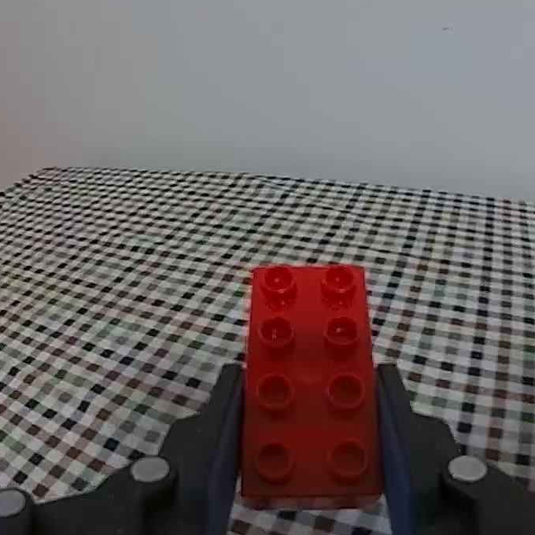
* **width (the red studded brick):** 0.032 m
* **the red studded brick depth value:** 0.112 m
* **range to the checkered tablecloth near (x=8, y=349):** 0.288 m
